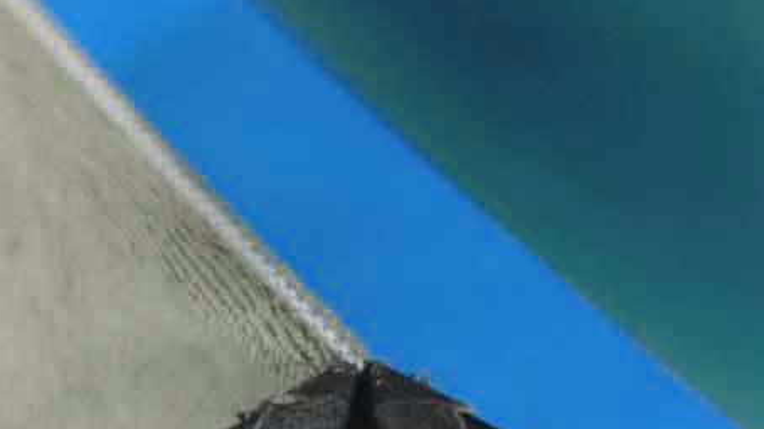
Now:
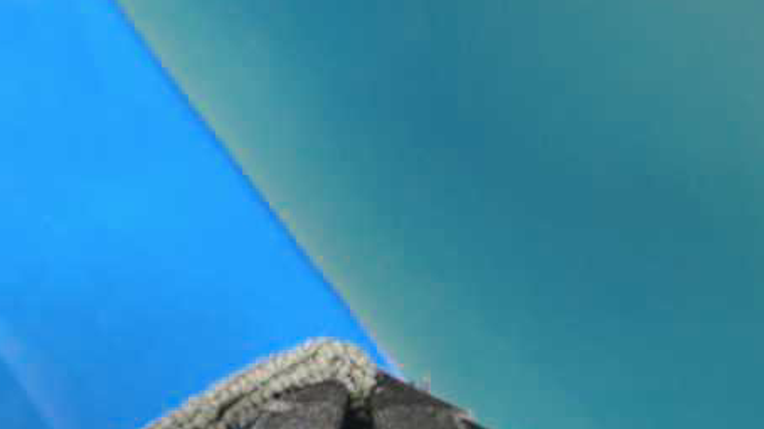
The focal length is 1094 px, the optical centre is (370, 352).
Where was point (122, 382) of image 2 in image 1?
[289, 221]
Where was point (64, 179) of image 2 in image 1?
[218, 80]
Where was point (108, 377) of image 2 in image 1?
[279, 219]
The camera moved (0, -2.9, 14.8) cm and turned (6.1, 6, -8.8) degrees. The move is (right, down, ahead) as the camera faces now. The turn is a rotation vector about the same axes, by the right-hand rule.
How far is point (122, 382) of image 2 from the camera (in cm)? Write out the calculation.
Same point in image 1: (289, 221)
Lens distortion: small
Without the rotation = (289, 221) rotated by (-6.1, -6, 8.8) degrees = (186, 317)
Shift in y = 317 - 382 = -65 px
Pixels from centre = 317 - 352 = -35 px
Depth = (focal length · move down - pixels from centre · move ahead) / shift = (1094 · (-2.9) - (-35) · 14.8) / (-65) = (-3172.6 - (-518)) / (-65) = -2654.6 / (-65) = 40.8 cm
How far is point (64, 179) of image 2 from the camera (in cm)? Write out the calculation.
Same point in image 1: (218, 80)
Lens distortion: small
Without the rotation = (218, 80) rotated by (-6.1, -6, 8.8) degrees = (139, 168)
Shift in x = 139 - 64 = 75 px
Pixels from centre = 139 - 370 = -231 px
Depth = (focal length · move right - pixels from centre · move ahead) / shift = (1094 · 0 - (-231) · 14.8) / 75 = (0 - (-3418.8)) / 75 = 3418.8 / 75 = 45.6 cm
